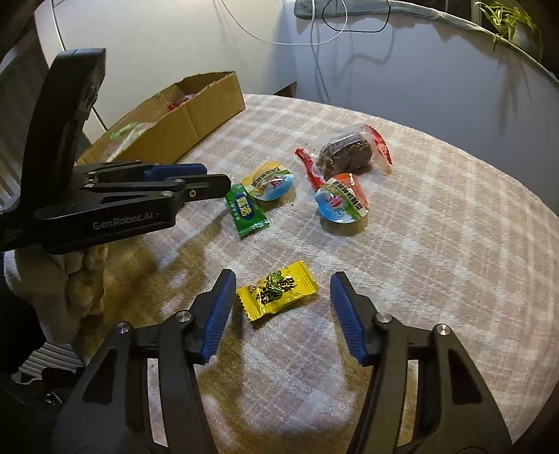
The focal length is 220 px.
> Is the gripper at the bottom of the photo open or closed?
The gripper is open.
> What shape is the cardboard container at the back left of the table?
It is a rectangular box with an open top.
> From this vantage point, how far off is the yellow candy located at (278, 291)? (in millimetres)
126
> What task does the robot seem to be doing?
It seems to be picking up small wrapped packets from the table.
> How long is the yellow candy located at (278, 291) please? (in millimetres)
47
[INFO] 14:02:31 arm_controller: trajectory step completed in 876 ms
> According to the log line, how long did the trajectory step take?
876 ms
